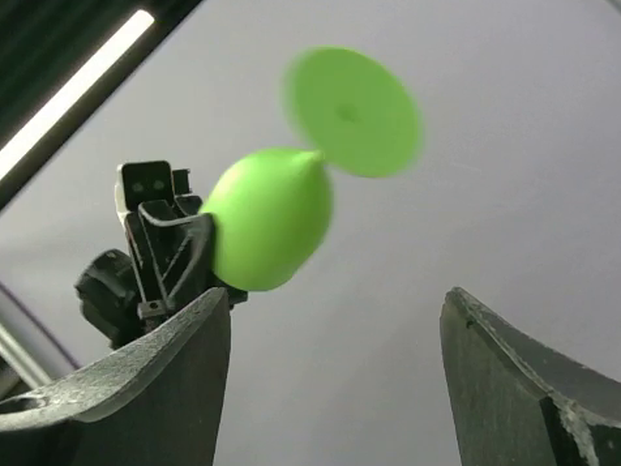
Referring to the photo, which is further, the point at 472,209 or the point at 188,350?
the point at 472,209

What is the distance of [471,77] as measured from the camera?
2.702 feet

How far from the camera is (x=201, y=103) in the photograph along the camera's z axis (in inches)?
34.50

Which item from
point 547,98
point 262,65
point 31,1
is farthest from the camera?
point 31,1

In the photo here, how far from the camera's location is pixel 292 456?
2.794 feet

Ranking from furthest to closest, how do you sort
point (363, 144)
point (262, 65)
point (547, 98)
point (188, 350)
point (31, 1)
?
point (31, 1), point (262, 65), point (547, 98), point (363, 144), point (188, 350)

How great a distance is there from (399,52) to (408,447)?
0.588 meters

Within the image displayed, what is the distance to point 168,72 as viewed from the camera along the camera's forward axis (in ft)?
2.897

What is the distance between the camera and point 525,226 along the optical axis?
0.812 meters

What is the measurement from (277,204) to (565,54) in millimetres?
655

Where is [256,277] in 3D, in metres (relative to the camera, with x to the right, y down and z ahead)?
(-0.035, 0.029, 0.377)

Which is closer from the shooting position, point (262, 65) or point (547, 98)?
point (547, 98)

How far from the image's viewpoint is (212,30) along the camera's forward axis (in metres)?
0.875

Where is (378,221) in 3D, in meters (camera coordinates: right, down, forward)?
(0.104, -0.018, 0.840)

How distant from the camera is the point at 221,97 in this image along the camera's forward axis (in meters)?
0.872

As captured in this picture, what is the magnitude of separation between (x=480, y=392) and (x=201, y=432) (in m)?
0.056

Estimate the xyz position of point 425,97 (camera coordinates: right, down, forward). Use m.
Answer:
(0.173, -0.202, 0.832)

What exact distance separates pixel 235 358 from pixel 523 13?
26.43 inches

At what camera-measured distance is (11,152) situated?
2840 millimetres

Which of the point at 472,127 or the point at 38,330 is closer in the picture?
the point at 472,127

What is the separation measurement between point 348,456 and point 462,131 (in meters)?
0.514

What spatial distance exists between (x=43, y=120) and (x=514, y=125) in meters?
2.608

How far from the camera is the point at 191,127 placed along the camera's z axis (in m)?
0.878
